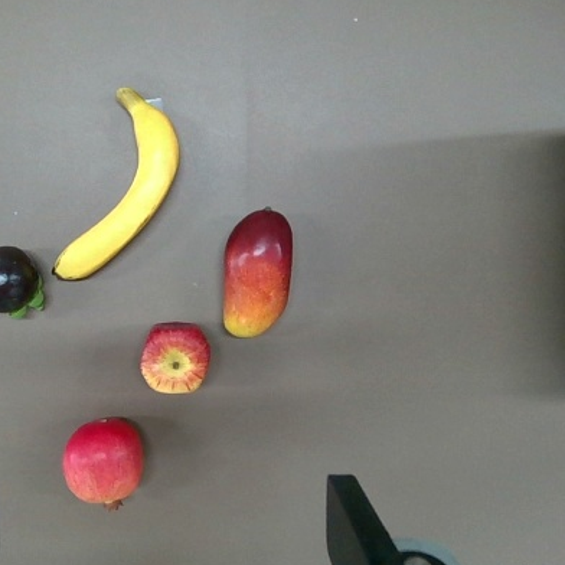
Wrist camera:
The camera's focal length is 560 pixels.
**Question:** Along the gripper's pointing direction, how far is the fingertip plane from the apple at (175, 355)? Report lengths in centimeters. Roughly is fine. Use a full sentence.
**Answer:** To be level with the apple at (175, 355), the gripper must still advance 34 centimeters.

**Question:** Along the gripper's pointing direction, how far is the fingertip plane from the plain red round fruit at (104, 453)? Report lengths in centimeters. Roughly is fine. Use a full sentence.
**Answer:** To be level with the plain red round fruit at (104, 453), the gripper must still advance 34 centimeters.

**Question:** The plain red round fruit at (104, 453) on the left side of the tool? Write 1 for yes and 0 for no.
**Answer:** 1

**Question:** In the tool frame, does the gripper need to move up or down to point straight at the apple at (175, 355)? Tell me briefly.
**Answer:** It's down in the gripper's frame.

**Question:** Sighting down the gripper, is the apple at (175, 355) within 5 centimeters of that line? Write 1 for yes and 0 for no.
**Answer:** 1

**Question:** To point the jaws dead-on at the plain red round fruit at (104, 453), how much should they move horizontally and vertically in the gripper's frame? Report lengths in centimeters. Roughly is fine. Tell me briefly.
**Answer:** Go 8 centimeters to the left and 13 centimeters down.

